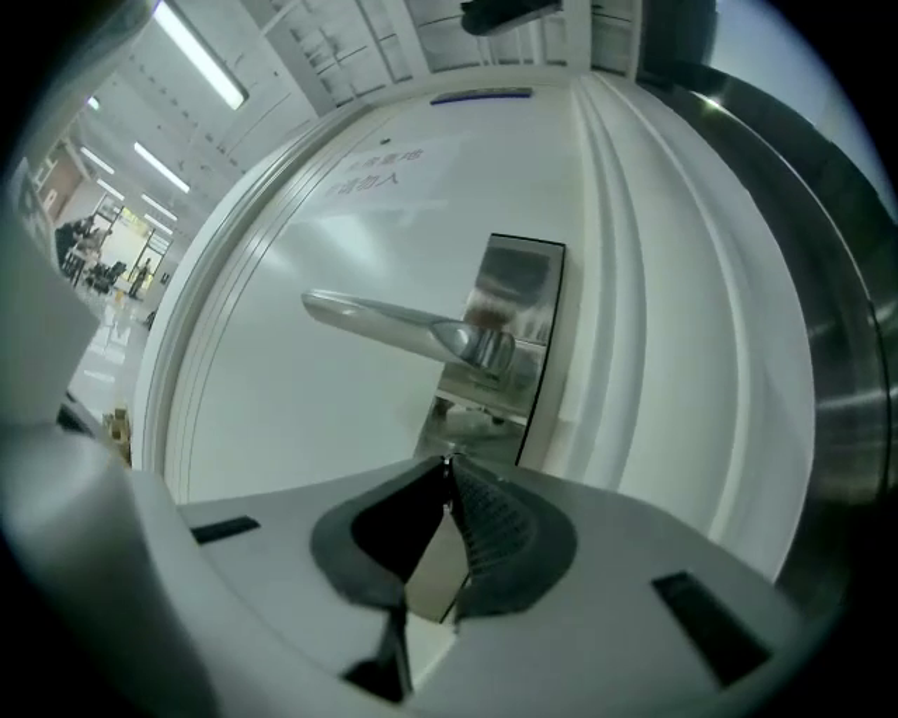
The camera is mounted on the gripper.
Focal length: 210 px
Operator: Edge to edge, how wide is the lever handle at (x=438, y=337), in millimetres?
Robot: 21 millimetres
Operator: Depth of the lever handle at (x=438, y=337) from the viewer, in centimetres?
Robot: 10.0 centimetres
